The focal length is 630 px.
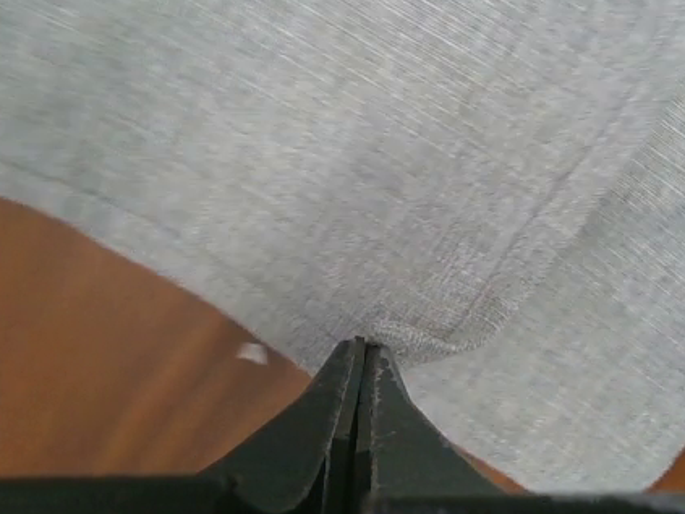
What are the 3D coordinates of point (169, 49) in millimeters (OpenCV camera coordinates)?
(-48, -57, 178)

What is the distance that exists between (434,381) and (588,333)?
0.171ft

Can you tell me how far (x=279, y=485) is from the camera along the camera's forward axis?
0.072 meters

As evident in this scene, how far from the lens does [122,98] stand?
182 millimetres

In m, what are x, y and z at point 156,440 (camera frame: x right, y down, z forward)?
(-0.060, 0.060, 0.211)

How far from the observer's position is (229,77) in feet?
0.590

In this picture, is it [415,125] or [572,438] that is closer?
[415,125]

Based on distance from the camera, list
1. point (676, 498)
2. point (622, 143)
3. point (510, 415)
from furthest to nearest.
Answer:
1. point (510, 415)
2. point (622, 143)
3. point (676, 498)

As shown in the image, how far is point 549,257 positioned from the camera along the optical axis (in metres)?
0.190

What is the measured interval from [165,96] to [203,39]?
0.019m

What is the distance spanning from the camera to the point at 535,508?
0.032 metres

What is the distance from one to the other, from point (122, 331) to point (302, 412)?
11.8 centimetres

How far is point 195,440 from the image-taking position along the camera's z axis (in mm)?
211

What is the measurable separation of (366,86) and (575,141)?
63mm

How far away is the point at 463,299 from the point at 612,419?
2.71 inches

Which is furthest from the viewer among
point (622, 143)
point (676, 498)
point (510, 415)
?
point (510, 415)

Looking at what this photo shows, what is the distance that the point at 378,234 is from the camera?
0.191 meters

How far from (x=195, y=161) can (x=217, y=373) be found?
0.219 feet

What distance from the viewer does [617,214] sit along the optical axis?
18.6cm

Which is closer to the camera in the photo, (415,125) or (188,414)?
(415,125)

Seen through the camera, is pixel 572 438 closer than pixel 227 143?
No

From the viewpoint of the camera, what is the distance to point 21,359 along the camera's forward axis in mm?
205

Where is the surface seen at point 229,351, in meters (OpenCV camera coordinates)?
(-0.035, 0.029, 0.202)
